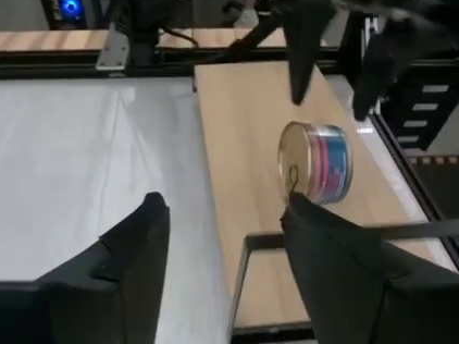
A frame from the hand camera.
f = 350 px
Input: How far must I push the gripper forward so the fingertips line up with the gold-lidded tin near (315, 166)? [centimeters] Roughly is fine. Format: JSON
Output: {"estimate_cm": 20}
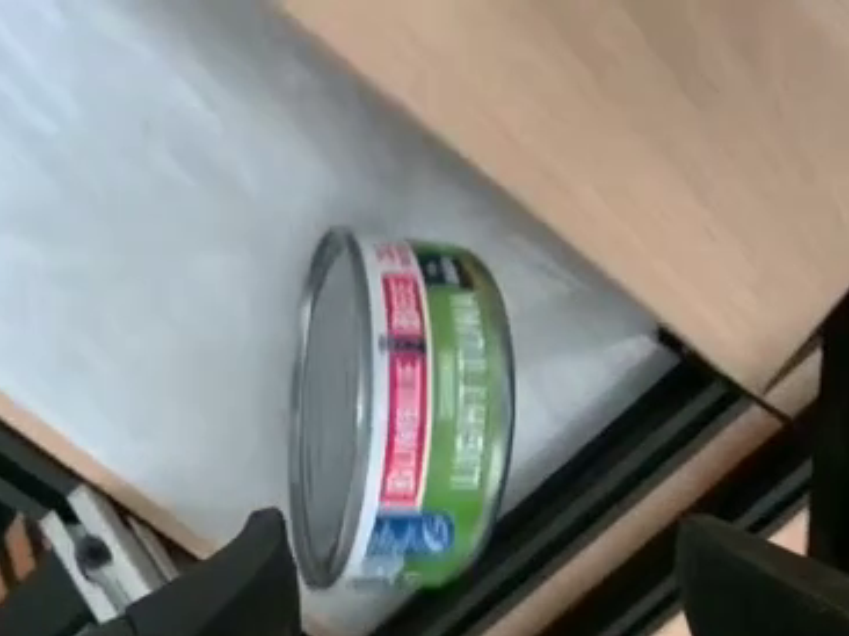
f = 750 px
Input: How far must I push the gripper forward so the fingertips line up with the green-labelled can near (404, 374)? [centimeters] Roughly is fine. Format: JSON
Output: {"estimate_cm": 5}
